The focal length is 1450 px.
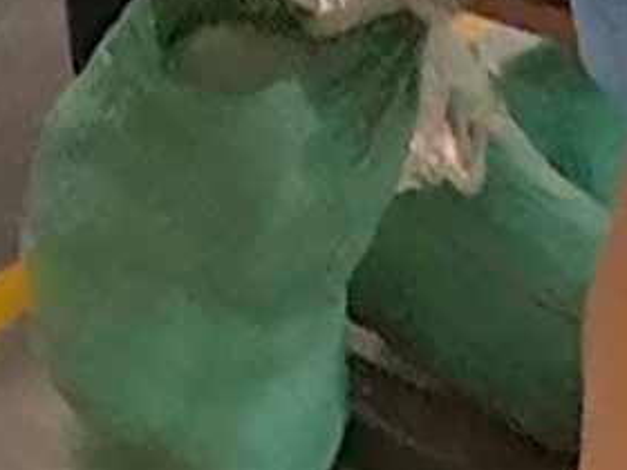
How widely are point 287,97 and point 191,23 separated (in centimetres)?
14.6

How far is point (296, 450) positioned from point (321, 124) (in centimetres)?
40.2

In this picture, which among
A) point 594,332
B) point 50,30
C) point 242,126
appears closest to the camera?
point 594,332

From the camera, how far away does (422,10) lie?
1085 millimetres

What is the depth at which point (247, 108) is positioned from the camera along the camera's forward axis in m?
1.072

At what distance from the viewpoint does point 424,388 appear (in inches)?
60.89

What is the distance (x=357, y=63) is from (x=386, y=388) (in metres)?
0.531

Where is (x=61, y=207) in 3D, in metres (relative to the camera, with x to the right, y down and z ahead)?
(-0.198, -0.022, 1.133)

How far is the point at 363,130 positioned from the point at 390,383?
1.634 ft

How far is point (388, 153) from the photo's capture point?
111.7 centimetres

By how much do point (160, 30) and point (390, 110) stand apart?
200 mm

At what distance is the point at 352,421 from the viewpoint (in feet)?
4.920

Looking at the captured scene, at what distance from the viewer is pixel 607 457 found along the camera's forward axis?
0.584 metres

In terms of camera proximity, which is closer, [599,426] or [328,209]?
[599,426]

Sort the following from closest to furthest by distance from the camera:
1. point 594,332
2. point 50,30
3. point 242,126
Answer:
point 594,332
point 242,126
point 50,30

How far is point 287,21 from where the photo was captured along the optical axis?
1202mm

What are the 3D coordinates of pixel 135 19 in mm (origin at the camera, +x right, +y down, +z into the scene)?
(-141, -171, 1144)

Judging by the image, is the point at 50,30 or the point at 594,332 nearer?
the point at 594,332

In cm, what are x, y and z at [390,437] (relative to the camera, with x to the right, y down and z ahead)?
(8.0, 21.0, 151.0)

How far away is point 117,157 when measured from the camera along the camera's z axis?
3.717 feet

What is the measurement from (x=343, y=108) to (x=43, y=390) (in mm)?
663

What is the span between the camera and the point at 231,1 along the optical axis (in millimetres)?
1189
